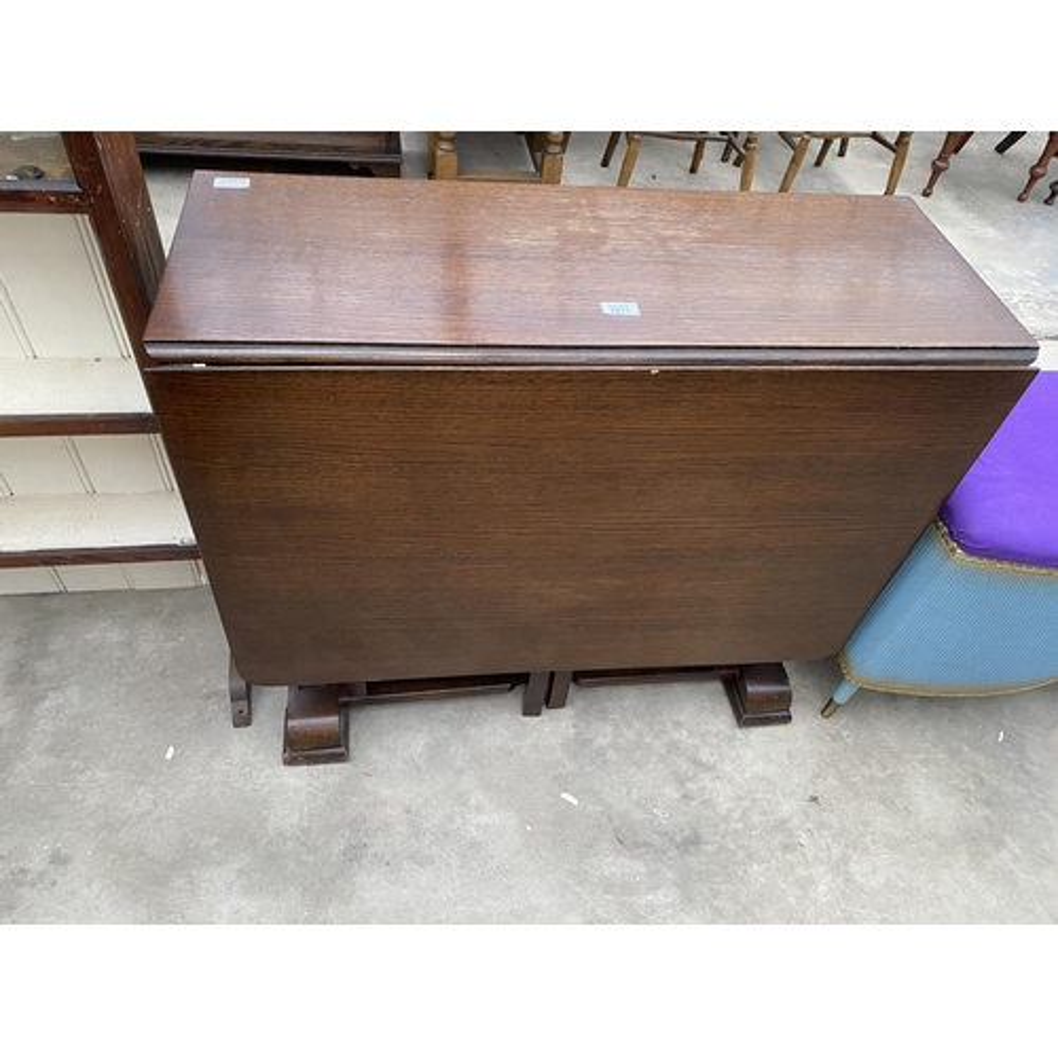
Work out how far the wooden table top at [566, 274] is from the camera's viewpoint. Roughly is fine.
127cm.
Say the depth of the wooden foot at [314, 726]. Roughly is fine.
154cm.
Let me know the depth of the spot at [11, 384]. Roughly is fine.
142cm.
